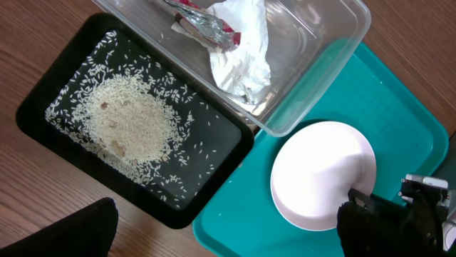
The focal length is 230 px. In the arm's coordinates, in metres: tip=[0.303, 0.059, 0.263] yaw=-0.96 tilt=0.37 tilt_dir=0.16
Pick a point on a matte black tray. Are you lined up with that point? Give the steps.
Matte black tray: at (217, 135)
Where the gripper would land: (200, 129)
Gap right in the picture ≈ 0.028 m
Gap up in the picture ≈ -0.011 m
Picture right, in the arm's axes = (cos(yaw), sin(yaw)) = (cos(-0.96), sin(-0.96)) = (0.574, -0.819)
Picture up, in the arm's axes = (-sin(yaw), cos(yaw)) = (0.819, 0.574)
Move = gap right · picture right + gap up · picture up = 0.028 · (0.574, -0.819) + (-0.011) · (0.819, 0.574) = (0.007, -0.029) m
Target = tip + move = (0.303, 0.059) + (0.007, -0.029) = (0.310, 0.030) m
Length of the move = √(0.007² + (-0.029)²) = 0.030 m
Lined up (within 0.02 m)? 0.030 ≥ 0.02, so no
